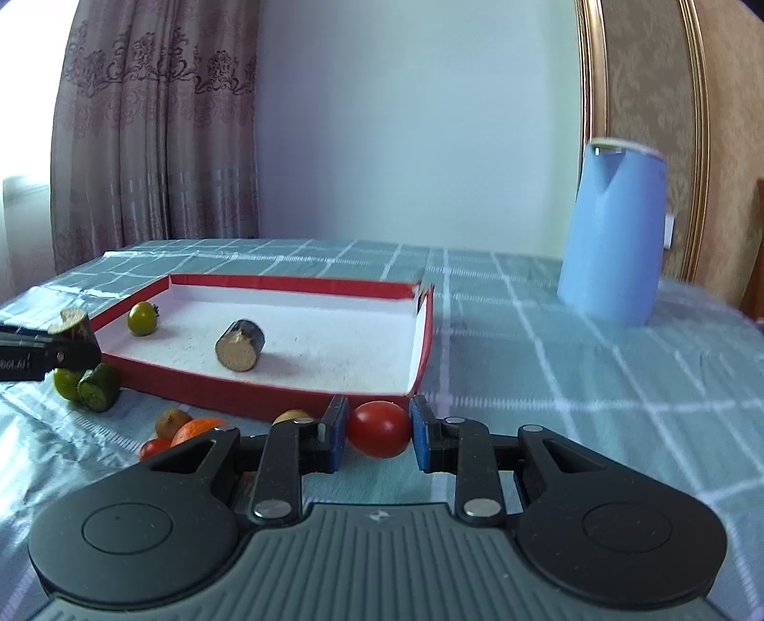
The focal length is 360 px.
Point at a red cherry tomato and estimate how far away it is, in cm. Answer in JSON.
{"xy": [377, 430], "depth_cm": 11.8}
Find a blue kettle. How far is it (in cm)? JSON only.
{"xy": [614, 253], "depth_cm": 36.9}
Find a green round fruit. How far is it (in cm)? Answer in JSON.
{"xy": [144, 315], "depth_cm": 31.2}
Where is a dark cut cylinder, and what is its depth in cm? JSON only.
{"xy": [239, 346], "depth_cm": 26.3}
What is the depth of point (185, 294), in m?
0.40
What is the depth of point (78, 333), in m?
0.17
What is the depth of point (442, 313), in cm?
39.4
